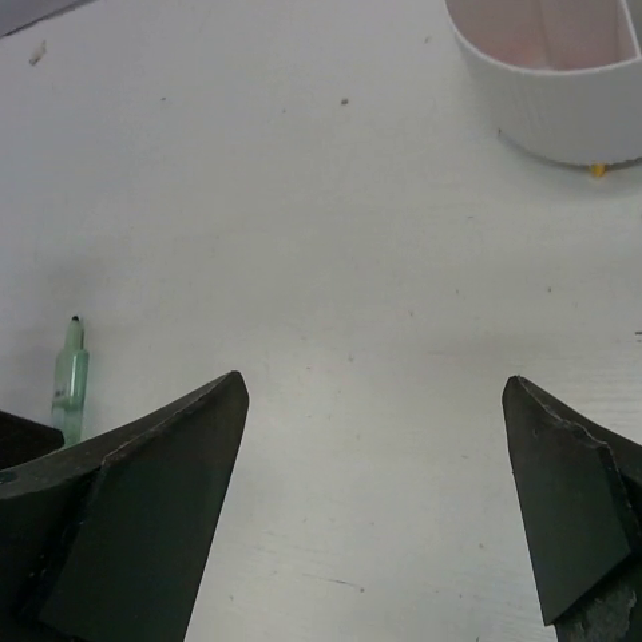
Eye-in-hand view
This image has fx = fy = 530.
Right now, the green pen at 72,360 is 37.6 cm from the gripper tips.
